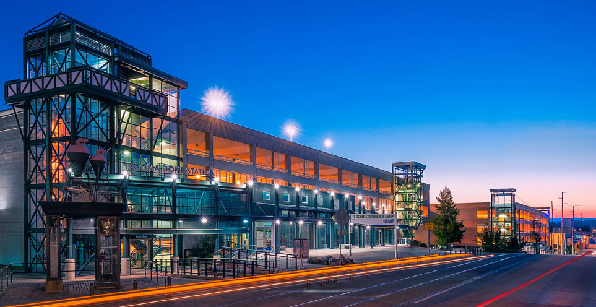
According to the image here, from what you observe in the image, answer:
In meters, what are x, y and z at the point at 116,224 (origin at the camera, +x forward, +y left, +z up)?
(22.15, 8.62, -3.39)

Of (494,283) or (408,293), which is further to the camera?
(494,283)

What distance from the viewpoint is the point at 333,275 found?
29.0 m

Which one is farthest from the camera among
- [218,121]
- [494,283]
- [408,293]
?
[218,121]

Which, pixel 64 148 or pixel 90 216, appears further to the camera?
pixel 64 148

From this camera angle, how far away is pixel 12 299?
18110mm

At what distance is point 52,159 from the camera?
34889 millimetres

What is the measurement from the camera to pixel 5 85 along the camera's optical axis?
36.1m

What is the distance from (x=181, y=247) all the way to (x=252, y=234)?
10.5 metres

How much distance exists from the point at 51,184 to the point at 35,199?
277 centimetres

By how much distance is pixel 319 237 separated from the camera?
194 feet

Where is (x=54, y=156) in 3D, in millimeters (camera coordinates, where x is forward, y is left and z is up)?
(35147, 18345, -228)

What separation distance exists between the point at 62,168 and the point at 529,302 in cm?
3130

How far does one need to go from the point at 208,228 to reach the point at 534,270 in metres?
24.4

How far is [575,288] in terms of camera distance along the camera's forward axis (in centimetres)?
2102

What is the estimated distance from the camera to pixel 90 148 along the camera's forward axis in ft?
117

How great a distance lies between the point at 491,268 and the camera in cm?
3336

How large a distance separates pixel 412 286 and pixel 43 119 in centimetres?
2916

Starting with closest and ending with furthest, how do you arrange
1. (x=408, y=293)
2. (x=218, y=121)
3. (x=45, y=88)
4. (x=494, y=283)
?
(x=408, y=293) → (x=494, y=283) → (x=45, y=88) → (x=218, y=121)

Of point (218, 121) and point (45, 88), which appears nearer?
point (45, 88)

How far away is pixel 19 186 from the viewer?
123 feet

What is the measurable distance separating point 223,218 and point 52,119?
51.2 feet

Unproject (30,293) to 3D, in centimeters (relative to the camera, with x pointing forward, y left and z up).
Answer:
(1963, 1134, -595)
